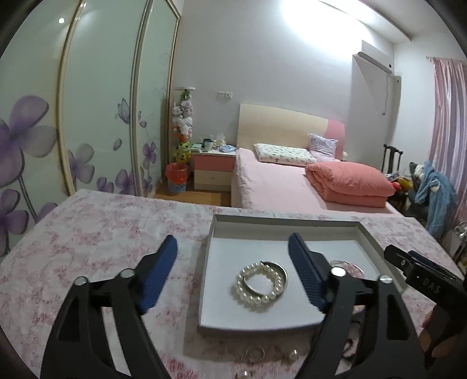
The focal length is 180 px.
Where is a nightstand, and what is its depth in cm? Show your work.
Pixel: (214, 166)
Edges: (212, 190), (214, 150)
Span in pixels = √((214 − 212)² + (190 − 150)²) = 40 px
Actual span ≈ 45.4 cm
Depth = focal length × actual span ÷ span in pixels = 180 × 45.4 ÷ 40 = 204.3 cm
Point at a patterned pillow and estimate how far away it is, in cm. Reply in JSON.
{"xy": [268, 153], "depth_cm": 177.8}
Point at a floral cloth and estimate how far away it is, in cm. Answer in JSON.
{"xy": [96, 234], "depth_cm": 25.6}
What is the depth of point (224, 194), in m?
2.018
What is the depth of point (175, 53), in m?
1.658
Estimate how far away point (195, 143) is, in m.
2.069
